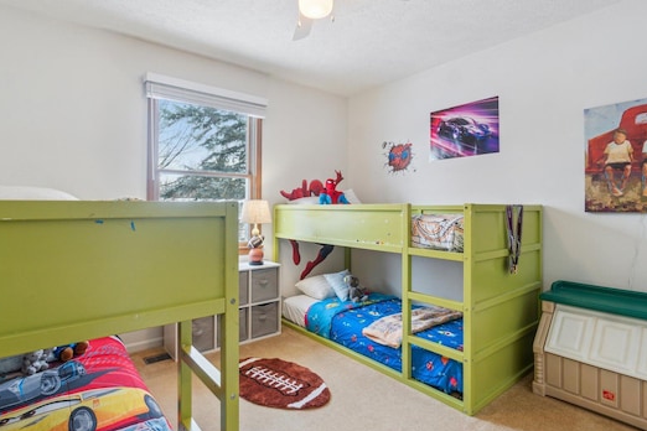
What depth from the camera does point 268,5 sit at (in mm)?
2268

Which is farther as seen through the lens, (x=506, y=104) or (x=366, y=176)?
(x=366, y=176)

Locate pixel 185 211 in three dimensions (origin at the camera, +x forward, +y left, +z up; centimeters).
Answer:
(95, 39, 1)

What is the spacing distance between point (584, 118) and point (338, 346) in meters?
2.50

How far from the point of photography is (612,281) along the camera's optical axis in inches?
96.9

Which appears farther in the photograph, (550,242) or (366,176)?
(366,176)

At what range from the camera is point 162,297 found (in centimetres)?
93

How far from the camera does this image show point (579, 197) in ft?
8.44

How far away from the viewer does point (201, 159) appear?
3143 millimetres

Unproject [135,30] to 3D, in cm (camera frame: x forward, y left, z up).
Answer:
(257, 146, 144)

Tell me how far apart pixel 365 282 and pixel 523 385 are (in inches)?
72.6

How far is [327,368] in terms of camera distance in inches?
104

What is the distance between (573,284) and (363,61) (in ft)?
8.05

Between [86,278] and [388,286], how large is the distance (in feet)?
10.8

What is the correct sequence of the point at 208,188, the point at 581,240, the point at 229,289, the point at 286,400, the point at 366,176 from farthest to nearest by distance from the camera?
the point at 366,176 > the point at 208,188 > the point at 581,240 > the point at 286,400 > the point at 229,289

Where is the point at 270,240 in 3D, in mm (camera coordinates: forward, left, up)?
(3638, 565, -264)

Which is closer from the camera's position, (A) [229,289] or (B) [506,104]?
(A) [229,289]

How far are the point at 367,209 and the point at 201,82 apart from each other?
189 centimetres

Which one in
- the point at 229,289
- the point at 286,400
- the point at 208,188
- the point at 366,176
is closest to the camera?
the point at 229,289

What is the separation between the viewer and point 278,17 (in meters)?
2.43

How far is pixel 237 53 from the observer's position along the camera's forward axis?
119 inches

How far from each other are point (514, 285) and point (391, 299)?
1.27 m

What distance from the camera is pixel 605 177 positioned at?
2446 mm
